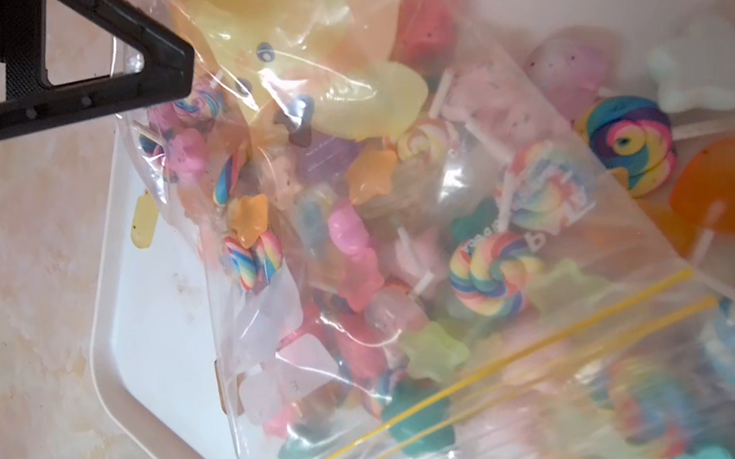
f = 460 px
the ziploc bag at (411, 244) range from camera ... 15 centimeters
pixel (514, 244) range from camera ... 15 centimeters
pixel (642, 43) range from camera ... 15 centimeters
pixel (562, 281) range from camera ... 14 centimeters
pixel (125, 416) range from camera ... 26 centimeters
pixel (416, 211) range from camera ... 16 centimeters
